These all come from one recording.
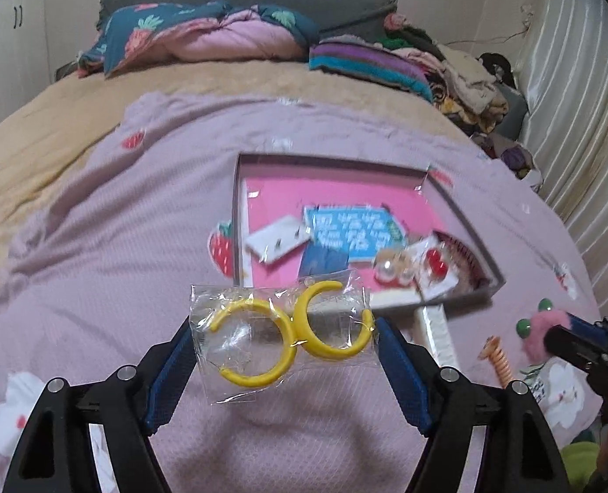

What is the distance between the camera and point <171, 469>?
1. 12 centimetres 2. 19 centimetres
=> 1.
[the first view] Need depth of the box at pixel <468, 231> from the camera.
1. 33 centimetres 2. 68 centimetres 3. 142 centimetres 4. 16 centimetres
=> 1.
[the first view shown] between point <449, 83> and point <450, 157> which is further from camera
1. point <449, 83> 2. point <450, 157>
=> 1.
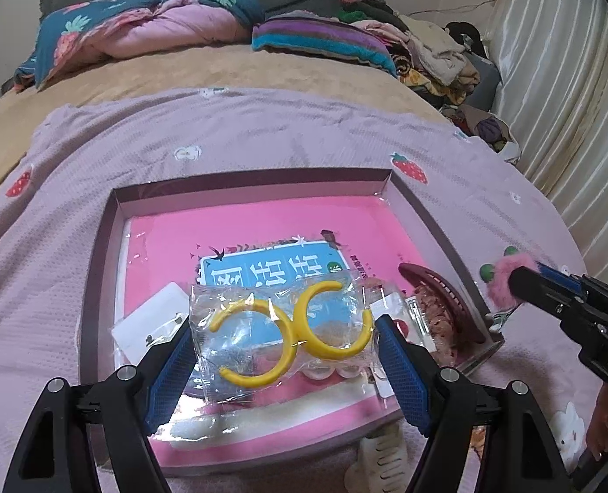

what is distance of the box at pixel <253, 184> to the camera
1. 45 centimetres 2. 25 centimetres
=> 2.
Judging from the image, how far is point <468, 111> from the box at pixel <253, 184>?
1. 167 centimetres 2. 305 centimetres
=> 1.
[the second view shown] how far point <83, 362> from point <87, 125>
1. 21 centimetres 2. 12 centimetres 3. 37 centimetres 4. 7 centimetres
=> 3.
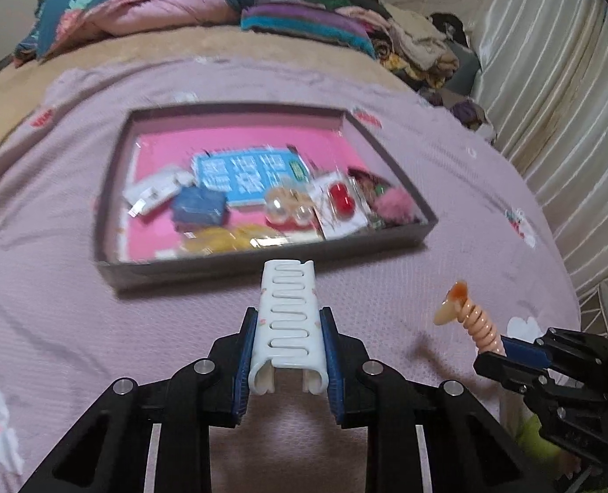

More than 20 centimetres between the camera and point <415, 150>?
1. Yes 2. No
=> 1.
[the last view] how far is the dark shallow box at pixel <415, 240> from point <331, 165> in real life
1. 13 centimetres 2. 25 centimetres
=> 1.
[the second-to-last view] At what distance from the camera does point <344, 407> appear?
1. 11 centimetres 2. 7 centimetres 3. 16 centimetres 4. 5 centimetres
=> 3.
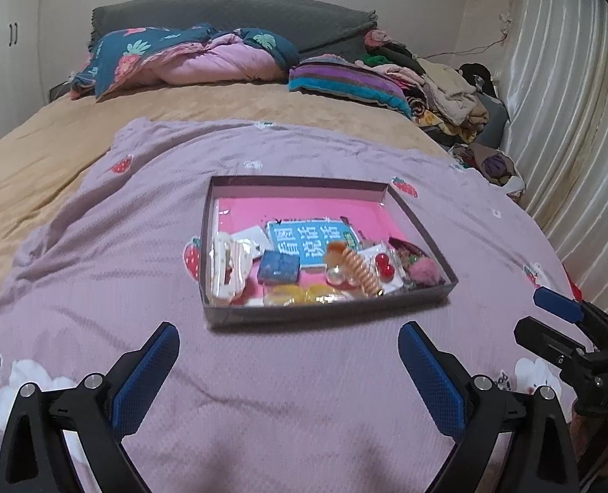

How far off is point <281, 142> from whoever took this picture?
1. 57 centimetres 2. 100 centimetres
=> 1.
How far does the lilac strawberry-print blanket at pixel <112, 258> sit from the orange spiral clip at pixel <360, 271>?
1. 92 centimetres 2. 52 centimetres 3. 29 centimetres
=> 3.
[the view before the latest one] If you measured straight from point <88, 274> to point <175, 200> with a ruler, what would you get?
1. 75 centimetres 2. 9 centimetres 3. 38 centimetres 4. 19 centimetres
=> 2.
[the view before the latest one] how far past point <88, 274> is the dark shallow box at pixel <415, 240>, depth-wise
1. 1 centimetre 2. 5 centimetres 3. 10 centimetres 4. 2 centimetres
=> 3.
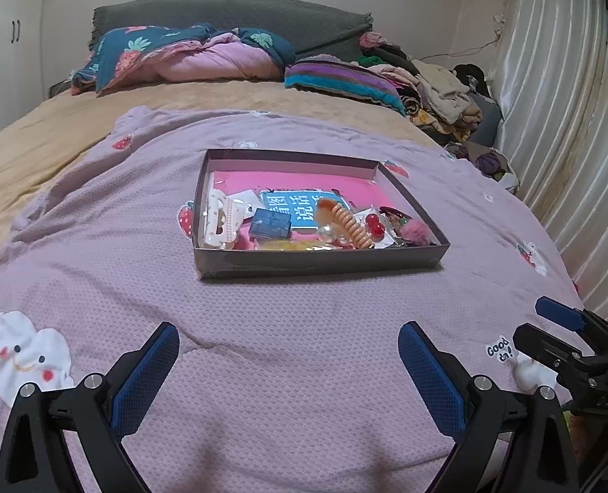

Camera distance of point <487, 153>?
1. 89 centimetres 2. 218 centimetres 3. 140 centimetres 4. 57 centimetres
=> 3.
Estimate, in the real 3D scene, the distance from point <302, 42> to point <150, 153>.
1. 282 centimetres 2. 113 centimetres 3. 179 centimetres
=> 3.
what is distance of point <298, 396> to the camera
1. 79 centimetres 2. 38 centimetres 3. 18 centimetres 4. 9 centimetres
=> 3.
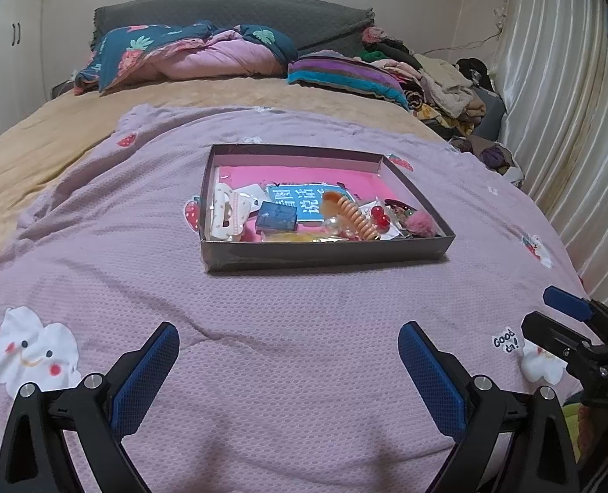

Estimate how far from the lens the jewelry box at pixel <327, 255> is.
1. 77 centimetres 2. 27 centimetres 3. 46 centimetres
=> 2.
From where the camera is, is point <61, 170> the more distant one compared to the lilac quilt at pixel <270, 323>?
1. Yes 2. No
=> 1.
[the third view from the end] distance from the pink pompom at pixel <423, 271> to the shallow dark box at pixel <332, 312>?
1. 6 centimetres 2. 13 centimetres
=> 2.
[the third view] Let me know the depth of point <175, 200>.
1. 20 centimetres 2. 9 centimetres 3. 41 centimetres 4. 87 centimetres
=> 1.
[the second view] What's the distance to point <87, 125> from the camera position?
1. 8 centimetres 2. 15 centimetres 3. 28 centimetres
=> 3.
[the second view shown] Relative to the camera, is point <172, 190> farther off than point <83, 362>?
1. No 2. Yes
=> 2.
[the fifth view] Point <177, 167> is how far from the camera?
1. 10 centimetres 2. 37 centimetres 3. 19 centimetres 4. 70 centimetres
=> 2.
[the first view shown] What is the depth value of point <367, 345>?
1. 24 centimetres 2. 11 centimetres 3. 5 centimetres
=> 2.
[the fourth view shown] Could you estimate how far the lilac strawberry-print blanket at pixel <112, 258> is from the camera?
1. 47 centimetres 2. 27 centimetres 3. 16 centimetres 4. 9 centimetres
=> 2.
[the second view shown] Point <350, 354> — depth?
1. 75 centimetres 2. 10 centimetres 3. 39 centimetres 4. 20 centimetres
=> 2.
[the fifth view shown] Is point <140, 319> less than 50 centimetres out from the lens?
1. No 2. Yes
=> 2.
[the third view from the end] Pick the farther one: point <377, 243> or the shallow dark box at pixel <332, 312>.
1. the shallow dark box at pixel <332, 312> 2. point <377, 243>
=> 2.
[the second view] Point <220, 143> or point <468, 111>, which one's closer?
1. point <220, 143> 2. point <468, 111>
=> 1.
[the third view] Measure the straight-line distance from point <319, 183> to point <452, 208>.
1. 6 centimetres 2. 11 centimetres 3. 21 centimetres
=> 3.
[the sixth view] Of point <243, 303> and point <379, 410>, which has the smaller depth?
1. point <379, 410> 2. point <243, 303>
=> 1.
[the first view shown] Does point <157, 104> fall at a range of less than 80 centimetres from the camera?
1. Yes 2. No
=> 1.
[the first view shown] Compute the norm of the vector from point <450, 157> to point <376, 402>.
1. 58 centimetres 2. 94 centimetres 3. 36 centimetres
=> 1.
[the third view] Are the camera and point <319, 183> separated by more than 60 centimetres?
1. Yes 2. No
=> 2.
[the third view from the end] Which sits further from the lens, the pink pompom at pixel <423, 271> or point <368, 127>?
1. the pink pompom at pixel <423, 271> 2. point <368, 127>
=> 2.
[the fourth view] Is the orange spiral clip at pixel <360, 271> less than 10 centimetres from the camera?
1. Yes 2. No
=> 2.
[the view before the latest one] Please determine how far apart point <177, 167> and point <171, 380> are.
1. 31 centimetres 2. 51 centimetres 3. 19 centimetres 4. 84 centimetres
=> 1.
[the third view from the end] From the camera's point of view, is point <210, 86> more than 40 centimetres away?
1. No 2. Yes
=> 2.
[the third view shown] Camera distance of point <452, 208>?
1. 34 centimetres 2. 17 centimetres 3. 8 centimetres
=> 1.
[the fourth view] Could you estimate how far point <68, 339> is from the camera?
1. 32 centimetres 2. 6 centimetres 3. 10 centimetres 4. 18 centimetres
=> 4.
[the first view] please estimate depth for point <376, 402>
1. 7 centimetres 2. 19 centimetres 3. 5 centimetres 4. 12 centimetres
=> 2.
